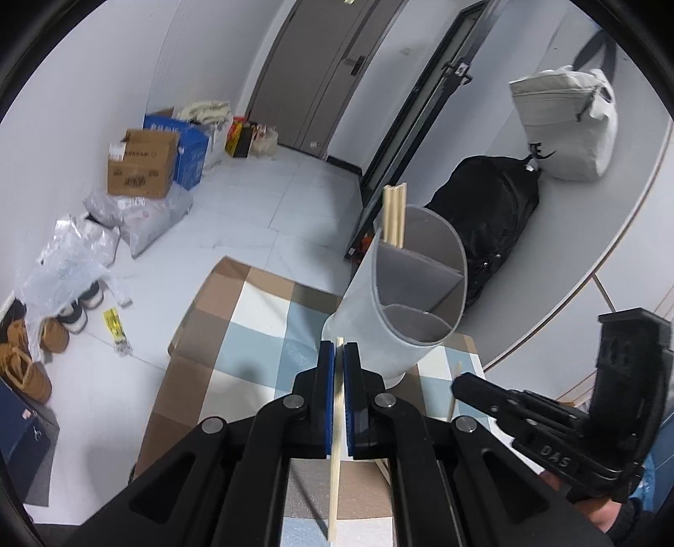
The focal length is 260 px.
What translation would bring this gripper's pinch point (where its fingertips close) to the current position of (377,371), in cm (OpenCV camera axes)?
(4.2, 5.0, 12.0)

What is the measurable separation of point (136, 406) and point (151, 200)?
2.342ft

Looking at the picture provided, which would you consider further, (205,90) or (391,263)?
(205,90)

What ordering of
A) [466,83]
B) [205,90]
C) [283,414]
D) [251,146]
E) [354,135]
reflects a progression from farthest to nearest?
[354,135] → [251,146] → [205,90] → [466,83] → [283,414]

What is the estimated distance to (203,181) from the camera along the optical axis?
1195mm

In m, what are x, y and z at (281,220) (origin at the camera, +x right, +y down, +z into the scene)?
(-0.271, -0.331, 1.236)

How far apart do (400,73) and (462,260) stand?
7.596ft

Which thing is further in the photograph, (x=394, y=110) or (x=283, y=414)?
(x=394, y=110)

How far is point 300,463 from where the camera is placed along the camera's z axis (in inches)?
7.58

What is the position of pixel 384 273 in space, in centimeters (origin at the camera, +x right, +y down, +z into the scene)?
(4.6, -1.3, 24.6)

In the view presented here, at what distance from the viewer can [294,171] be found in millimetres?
1776

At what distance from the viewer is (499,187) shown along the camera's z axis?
1.336ft

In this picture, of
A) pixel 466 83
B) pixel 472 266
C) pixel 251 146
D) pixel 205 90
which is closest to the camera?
pixel 472 266

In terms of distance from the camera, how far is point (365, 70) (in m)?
1.64

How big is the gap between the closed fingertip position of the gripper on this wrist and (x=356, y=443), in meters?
0.07

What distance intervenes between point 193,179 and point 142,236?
1.754ft

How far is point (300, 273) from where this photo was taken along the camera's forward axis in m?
1.03

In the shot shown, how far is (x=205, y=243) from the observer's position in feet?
2.99

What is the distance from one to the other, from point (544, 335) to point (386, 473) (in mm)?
421

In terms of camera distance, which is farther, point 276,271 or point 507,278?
point 276,271

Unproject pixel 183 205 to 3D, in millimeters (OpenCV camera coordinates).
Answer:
(-635, -337, 906)

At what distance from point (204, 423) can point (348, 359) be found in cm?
6.2

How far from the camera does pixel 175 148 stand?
761 millimetres

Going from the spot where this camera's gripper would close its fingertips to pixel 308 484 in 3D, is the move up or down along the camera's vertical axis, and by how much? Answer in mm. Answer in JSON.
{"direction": "down", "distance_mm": 140}

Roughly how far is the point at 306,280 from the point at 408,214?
2.609 ft

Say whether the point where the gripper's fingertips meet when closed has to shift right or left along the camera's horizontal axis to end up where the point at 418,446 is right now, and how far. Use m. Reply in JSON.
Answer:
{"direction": "right", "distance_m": 0.022}

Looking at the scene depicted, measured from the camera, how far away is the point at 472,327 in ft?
1.81
